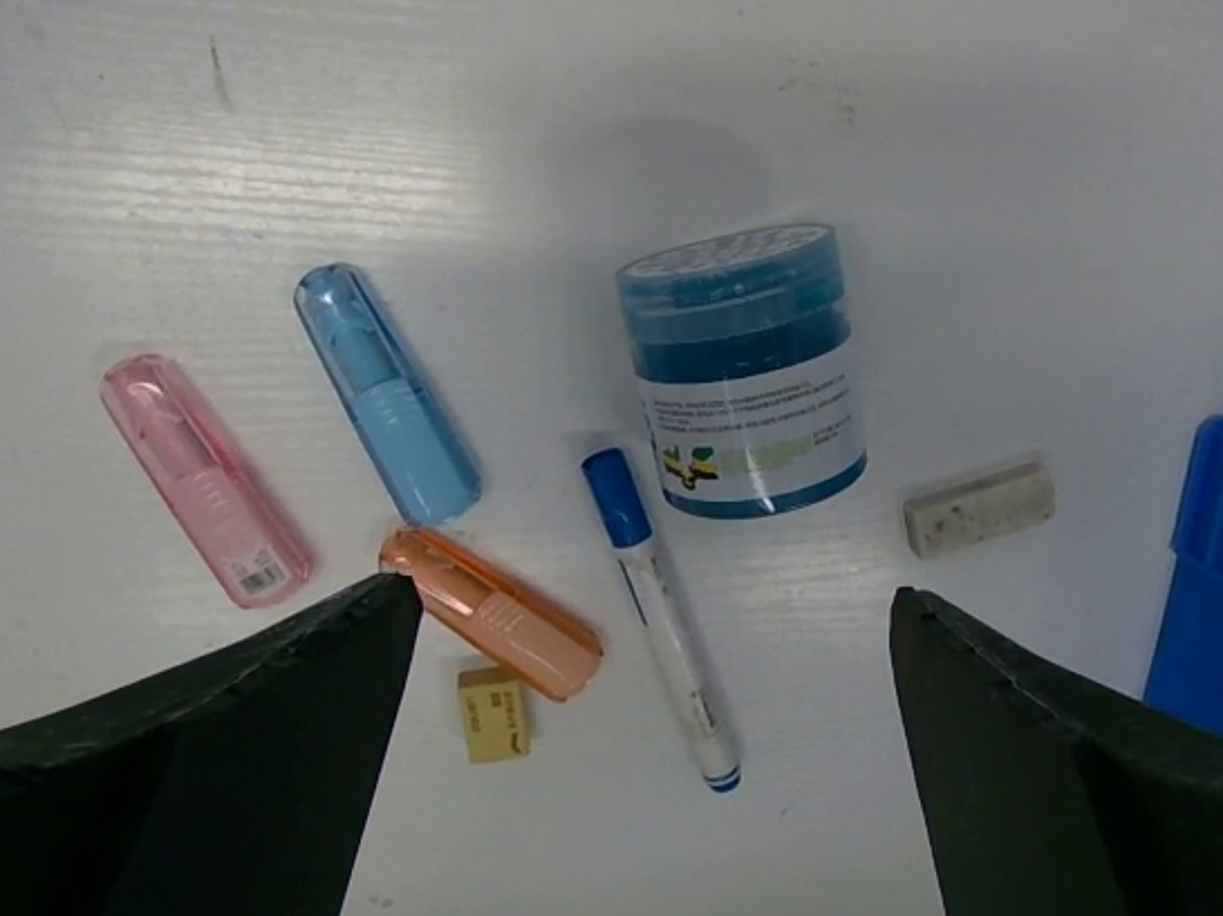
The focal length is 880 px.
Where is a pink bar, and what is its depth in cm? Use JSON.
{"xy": [169, 422], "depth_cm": 26.3}
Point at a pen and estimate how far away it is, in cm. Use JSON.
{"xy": [605, 471], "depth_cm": 28.9}
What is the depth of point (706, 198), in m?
0.28
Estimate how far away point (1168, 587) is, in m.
0.36
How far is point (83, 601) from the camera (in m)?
0.28
